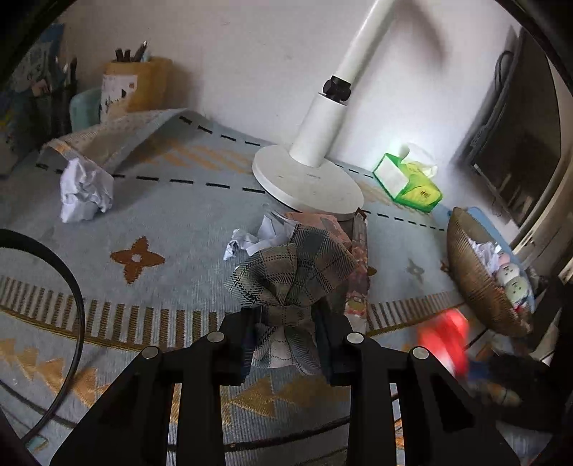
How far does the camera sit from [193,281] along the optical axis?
0.452ft

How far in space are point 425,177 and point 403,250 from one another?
0.668 feet

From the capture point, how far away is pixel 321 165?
0.30 meters

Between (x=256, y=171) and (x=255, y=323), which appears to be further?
(x=256, y=171)

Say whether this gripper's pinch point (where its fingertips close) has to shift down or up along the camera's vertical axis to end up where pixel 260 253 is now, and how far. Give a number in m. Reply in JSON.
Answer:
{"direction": "up", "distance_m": 0.028}

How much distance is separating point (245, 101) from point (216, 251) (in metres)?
0.24

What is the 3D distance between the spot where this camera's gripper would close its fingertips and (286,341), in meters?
0.04

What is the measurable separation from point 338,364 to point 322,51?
35.4cm

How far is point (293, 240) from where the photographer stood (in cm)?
10.7

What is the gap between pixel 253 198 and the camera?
222mm

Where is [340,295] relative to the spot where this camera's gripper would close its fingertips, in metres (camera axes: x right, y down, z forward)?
(0.042, 0.007, 0.025)

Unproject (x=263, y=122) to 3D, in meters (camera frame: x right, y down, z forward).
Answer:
(-0.032, -0.180, 0.306)

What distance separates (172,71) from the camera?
210 mm

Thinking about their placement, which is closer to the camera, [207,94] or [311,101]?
[207,94]

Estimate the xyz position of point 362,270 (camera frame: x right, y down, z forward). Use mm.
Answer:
(66, 26, 176)

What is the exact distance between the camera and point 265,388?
10.6 cm

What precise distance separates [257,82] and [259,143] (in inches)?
3.83

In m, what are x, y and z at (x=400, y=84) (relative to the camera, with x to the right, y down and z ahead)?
(0.203, -0.269, 0.272)

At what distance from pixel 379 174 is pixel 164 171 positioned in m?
0.37

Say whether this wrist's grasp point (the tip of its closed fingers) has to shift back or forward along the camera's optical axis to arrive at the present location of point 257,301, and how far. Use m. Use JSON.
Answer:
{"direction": "back", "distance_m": 0.033}

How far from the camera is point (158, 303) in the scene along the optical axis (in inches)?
4.61

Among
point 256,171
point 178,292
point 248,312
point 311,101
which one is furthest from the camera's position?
point 311,101

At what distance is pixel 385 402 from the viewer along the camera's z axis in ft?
0.14

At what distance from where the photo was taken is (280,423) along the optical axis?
0.301 feet

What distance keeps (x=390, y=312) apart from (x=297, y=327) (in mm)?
123

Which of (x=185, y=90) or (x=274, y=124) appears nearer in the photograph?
(x=185, y=90)

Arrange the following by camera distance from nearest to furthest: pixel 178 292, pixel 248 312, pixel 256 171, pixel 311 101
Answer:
1. pixel 248 312
2. pixel 178 292
3. pixel 256 171
4. pixel 311 101
